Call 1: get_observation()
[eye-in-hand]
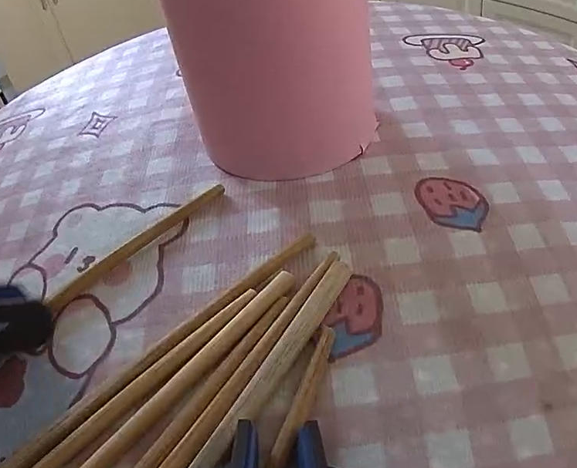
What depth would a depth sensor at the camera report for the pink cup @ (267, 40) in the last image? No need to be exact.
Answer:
approximately 6 in
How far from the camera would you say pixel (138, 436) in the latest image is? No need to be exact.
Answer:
approximately 5 in
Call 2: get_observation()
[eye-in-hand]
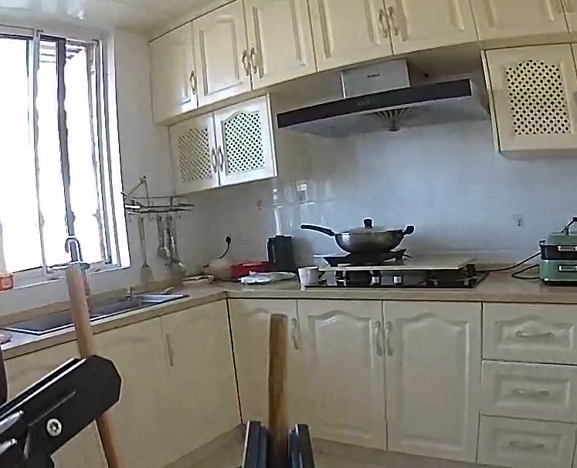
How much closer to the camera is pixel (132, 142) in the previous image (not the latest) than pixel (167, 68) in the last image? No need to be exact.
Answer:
93 in
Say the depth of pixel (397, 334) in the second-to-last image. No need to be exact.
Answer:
approximately 5 in
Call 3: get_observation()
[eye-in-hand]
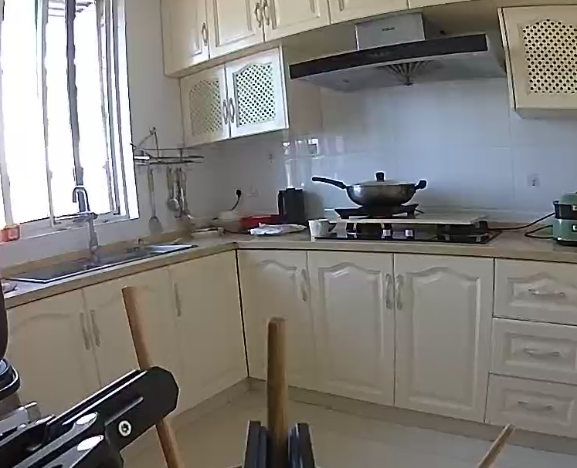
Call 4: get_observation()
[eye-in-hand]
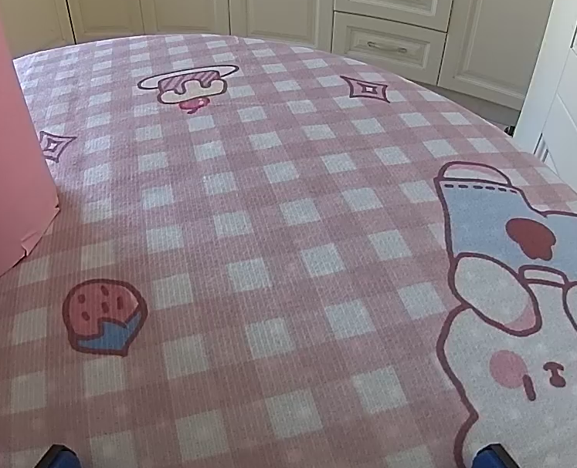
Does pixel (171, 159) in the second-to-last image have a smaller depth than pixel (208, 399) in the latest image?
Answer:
no
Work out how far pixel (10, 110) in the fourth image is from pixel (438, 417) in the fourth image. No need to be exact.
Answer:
approximately 6 in
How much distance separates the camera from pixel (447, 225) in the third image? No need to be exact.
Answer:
approximately 72 in
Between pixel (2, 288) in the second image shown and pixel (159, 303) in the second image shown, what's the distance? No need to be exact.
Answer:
approximately 30 in
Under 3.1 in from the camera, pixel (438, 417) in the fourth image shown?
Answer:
no
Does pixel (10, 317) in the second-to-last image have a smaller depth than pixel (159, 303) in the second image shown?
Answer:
yes
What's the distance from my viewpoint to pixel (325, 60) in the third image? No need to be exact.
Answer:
approximately 78 in
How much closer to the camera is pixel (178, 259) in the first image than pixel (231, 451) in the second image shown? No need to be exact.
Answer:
76 in
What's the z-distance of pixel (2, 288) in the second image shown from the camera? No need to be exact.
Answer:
approximately 74 in
